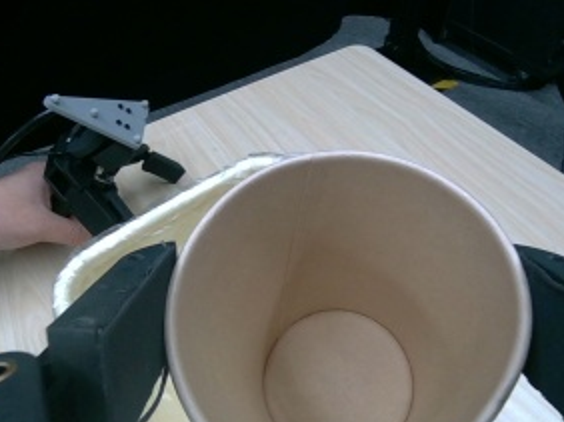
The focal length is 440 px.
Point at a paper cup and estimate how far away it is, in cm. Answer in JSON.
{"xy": [347, 319], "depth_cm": 16.2}
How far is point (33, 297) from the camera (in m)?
0.386
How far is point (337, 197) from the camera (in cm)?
10.2
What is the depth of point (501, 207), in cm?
45.1
